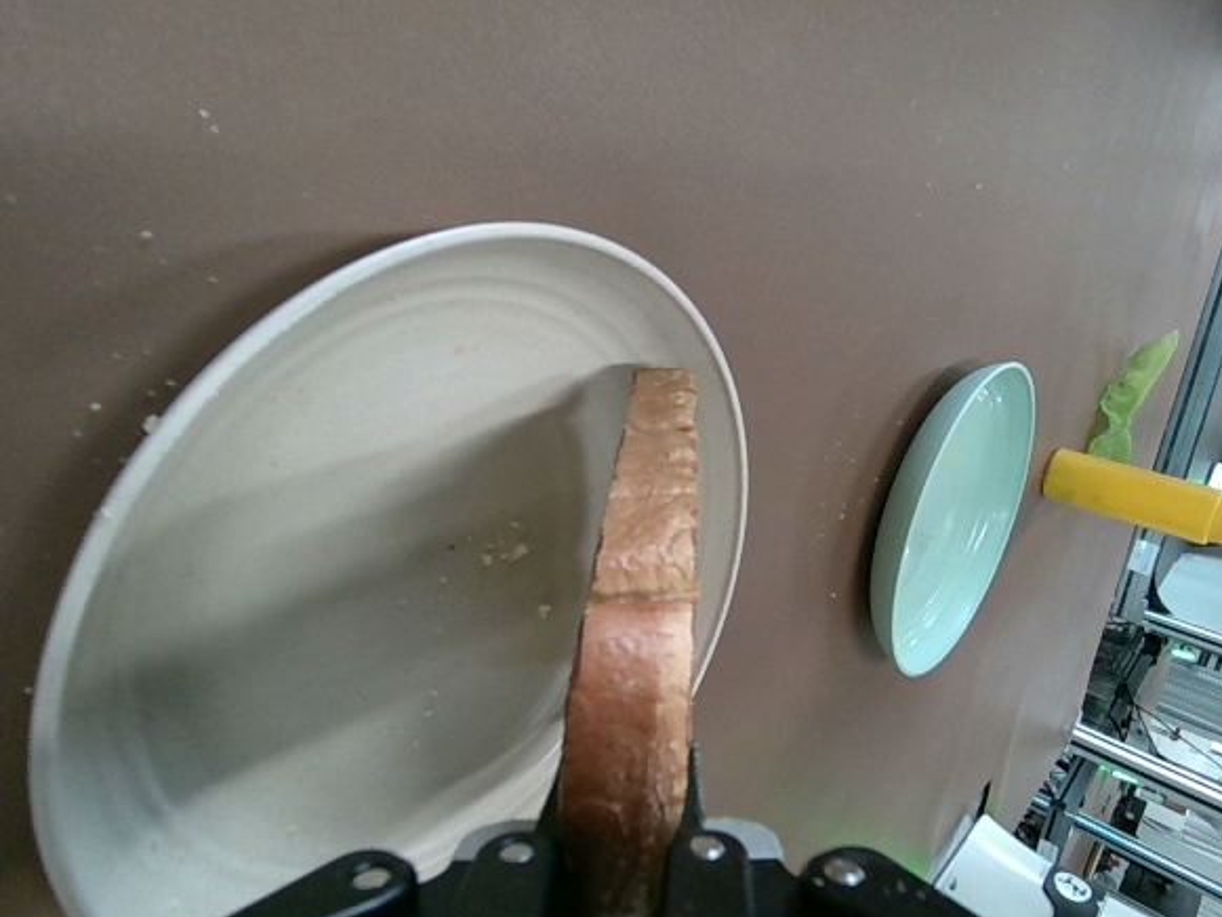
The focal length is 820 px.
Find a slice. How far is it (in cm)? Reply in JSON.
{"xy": [642, 577], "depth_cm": 14.0}
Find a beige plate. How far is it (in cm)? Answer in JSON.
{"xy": [318, 594], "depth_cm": 18.4}
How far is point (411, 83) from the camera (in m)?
0.17
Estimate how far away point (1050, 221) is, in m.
0.54
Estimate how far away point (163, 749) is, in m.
0.16
